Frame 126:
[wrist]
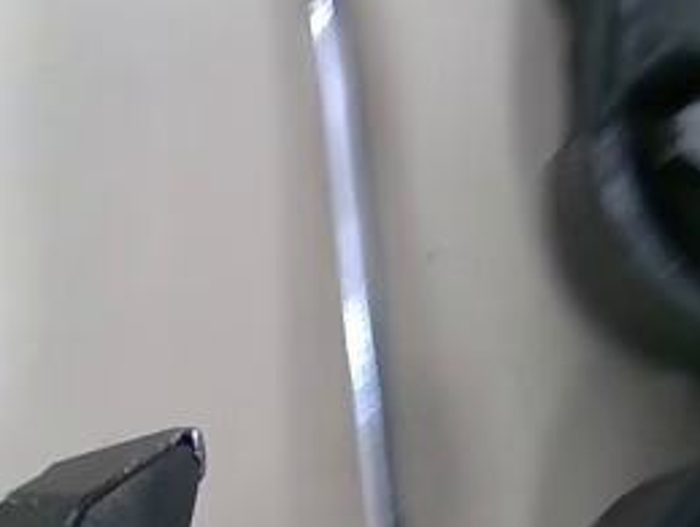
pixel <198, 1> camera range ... 17.7 centimeters
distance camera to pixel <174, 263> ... 16.4 centimeters
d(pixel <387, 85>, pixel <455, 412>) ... 5.5 centimeters
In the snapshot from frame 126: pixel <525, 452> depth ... 16.5 centimeters
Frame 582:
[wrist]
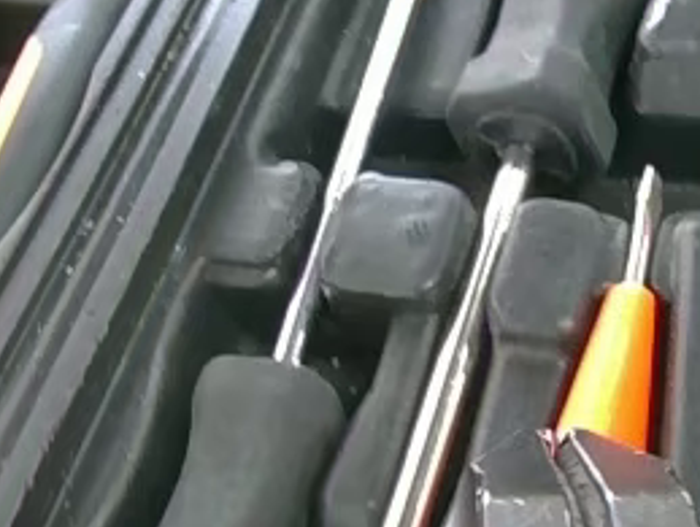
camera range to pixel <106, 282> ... 13.7 centimeters
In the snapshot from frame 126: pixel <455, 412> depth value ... 16.5 centimeters
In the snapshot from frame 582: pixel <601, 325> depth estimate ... 12.5 centimeters
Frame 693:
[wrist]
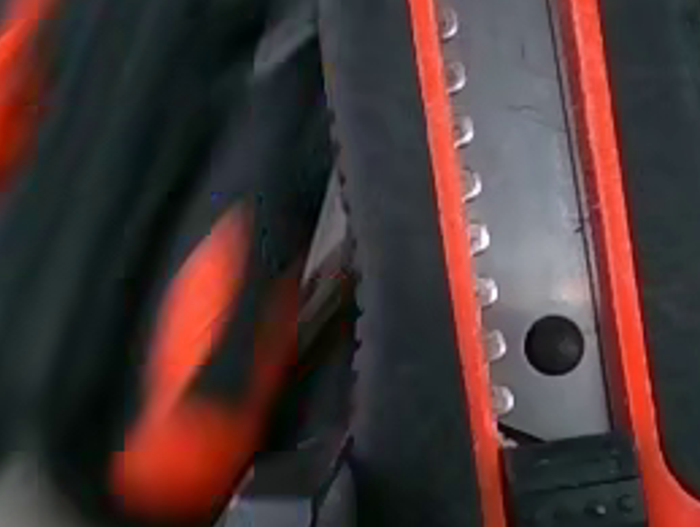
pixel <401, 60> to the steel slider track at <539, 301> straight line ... 2.8 centimeters
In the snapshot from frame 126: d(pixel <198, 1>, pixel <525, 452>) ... 8.7 centimeters
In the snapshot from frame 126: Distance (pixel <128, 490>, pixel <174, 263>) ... 8.0 centimeters
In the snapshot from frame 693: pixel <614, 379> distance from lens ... 9.5 centimeters
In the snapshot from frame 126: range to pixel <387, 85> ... 18.0 centimeters
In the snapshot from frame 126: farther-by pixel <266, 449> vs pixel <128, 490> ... 7.0 centimeters
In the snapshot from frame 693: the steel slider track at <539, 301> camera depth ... 9.9 centimeters
